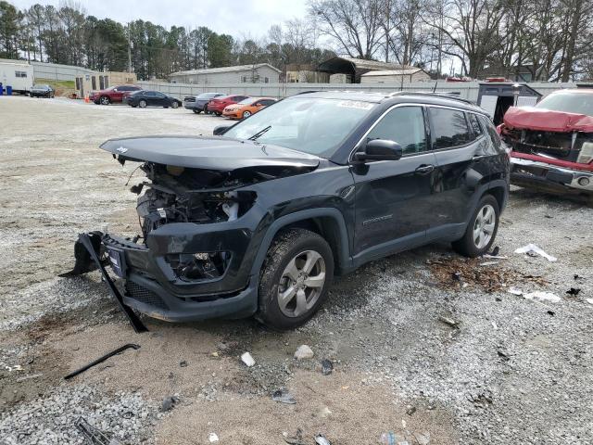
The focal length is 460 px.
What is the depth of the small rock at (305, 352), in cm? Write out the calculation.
Edge pixels: (294, 353), (314, 353)
Actual span: about 14.3 cm
Span in the image = 314 - 294 = 20 px
Distance from the camera = focal length * actual span / span in the image = 460 * 14.3 / 20 = 328.9 cm
